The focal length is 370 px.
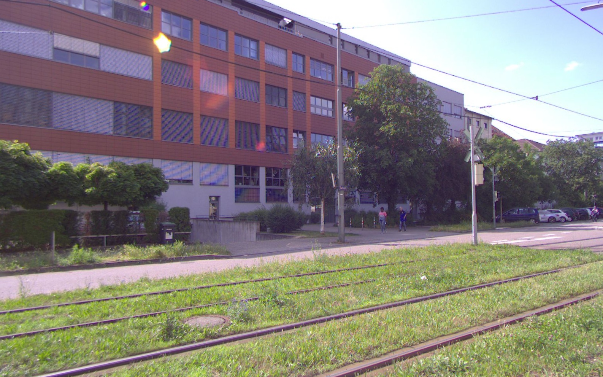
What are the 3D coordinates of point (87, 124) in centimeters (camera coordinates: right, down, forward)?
(-1646, -471, 2899)

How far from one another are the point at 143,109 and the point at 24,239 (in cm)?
1974

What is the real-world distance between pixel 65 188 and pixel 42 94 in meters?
16.9

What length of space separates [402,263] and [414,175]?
2132 centimetres

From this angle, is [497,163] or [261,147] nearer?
[497,163]

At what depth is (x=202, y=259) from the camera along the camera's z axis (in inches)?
487

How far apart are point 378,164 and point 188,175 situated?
55.4 ft

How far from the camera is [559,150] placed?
6283 cm

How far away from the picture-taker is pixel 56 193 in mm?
15678

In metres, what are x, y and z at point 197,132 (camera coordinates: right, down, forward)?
(-9.56, -4.91, 34.48)

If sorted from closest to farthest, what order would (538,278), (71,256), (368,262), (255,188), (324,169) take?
(538,278) < (368,262) < (71,256) < (324,169) < (255,188)

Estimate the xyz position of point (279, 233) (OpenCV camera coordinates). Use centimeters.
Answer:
(-135, 263, 2253)

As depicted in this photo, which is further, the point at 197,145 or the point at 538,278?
the point at 197,145

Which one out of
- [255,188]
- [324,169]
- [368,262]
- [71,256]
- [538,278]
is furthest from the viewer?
[255,188]

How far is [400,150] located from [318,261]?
87.0 feet

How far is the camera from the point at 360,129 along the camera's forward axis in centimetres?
3319

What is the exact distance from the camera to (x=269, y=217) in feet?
80.2

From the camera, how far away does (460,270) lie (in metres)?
7.91

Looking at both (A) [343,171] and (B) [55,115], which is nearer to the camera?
(A) [343,171]

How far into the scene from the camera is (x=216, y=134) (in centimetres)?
3585

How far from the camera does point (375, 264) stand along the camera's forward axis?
30.7ft

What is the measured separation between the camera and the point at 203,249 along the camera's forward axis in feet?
46.0

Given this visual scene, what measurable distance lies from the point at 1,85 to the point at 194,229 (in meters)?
16.9
